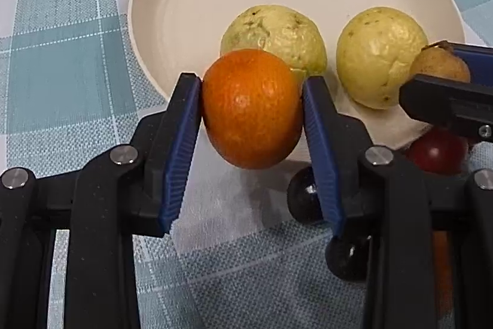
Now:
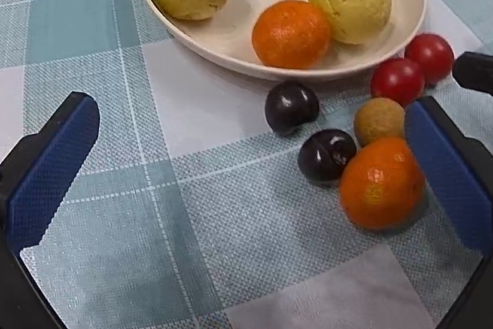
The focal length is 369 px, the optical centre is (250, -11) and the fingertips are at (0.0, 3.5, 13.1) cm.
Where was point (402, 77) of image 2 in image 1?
[444, 149]
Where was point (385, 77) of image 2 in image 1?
[424, 150]
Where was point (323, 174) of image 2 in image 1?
[356, 270]
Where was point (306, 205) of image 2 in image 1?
[333, 301]
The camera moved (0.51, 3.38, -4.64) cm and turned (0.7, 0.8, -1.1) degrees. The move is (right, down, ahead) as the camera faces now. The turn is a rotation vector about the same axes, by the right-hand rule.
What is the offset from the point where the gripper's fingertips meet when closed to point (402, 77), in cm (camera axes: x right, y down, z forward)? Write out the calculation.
Same point in image 1: (444, 149)
Lens distortion: too large to triangulate
Depth ≈ 20.2 cm
Right of the camera ≈ 9.0 cm
Down from the camera ≈ 5.3 cm
From the fingertips = (right, down, depth) − fingertips = (9.0, 5.3, 20.2) − (0.0, 3.5, 13.1) = (9.0, 1.8, 7.1) cm
If I closed now, would that point be between the fingertips? no
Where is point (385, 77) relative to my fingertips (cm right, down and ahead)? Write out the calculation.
Same point in image 1: (424, 150)
Lens distortion: too large to triangulate
Depth ≈ 20.6 cm
Right of the camera ≈ 8.0 cm
Down from the camera ≈ 5.3 cm
From the fingertips = (right, down, depth) − fingertips = (8.0, 5.3, 20.6) − (0.0, 3.5, 13.1) = (8.0, 1.8, 7.5) cm
If I closed now, would that point be between the fingertips? no
